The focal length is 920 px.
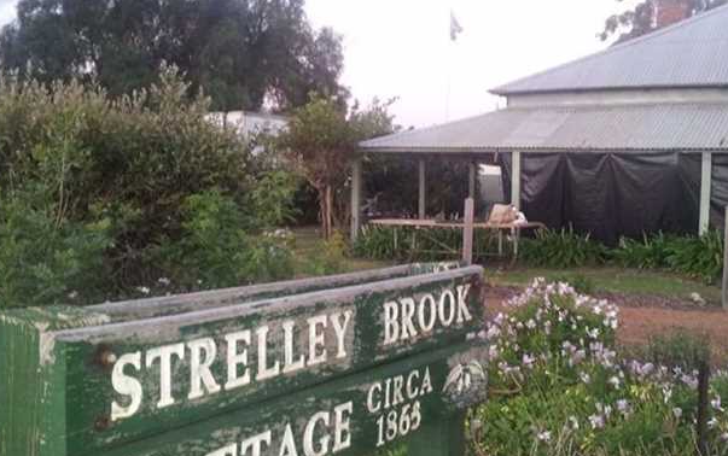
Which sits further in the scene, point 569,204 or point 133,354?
point 569,204

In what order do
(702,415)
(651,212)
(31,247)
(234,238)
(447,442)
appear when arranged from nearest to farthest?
(447,442) → (702,415) → (31,247) → (234,238) → (651,212)

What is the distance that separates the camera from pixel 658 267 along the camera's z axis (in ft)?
48.3

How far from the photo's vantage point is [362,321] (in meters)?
2.17

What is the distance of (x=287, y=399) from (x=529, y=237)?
14981 millimetres

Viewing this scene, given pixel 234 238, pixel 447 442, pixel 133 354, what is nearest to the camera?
pixel 133 354

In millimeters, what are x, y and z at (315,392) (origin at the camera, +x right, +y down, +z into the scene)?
(-105, 359, 2020)

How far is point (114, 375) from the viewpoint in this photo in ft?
5.08

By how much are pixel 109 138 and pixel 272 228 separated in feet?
4.75

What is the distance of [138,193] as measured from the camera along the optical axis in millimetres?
6997

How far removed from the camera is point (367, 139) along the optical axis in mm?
18741

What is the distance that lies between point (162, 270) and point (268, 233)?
87cm

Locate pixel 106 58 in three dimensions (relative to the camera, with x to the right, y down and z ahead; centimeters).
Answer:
(-878, -580, 3188)

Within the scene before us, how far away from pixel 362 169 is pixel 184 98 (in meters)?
12.6

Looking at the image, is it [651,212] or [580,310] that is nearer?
[580,310]

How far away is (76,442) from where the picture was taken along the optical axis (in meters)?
1.50

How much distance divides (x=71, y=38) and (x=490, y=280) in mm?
23513

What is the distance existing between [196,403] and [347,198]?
1870 centimetres

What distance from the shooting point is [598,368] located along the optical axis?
468 centimetres

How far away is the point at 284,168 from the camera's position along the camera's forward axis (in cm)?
769

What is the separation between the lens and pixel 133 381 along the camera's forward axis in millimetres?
1588

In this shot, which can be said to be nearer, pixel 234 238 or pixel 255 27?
pixel 234 238

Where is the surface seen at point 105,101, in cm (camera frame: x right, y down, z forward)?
(-199, -98, 721)
